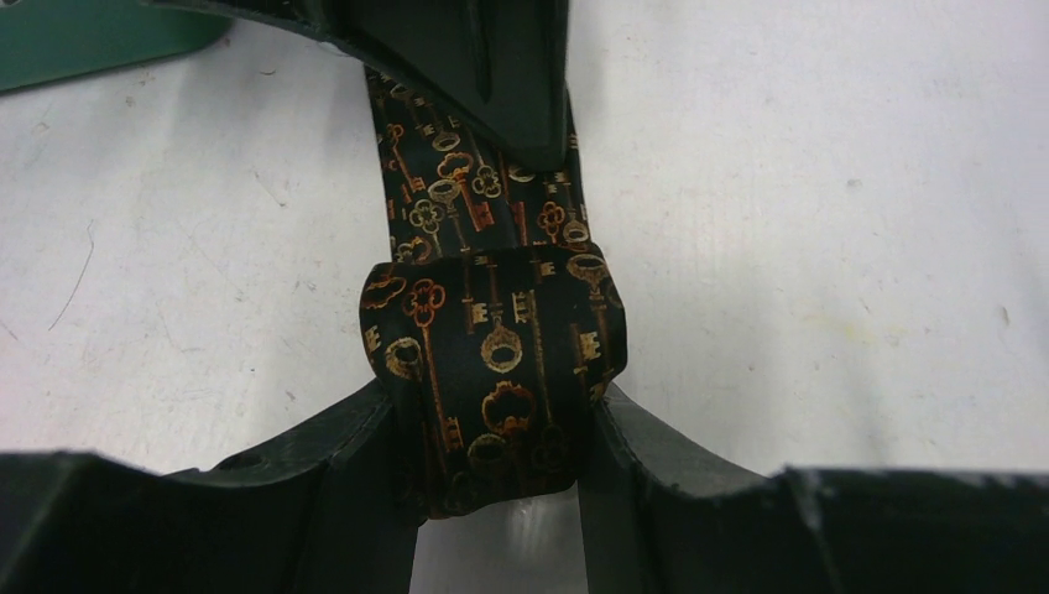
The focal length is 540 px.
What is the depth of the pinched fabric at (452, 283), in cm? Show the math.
Physical size ≈ 5.1 cm
Edge pixels: (360, 304), (599, 250)
Apparent size = √((599 - 360)² + (304 - 250)²) = 245 px
Depth = focal length × physical size / apparent size = 540 × 5.1 / 245 = 11.2 cm
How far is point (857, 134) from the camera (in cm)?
18.2
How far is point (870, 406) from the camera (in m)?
0.149
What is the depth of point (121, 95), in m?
0.218
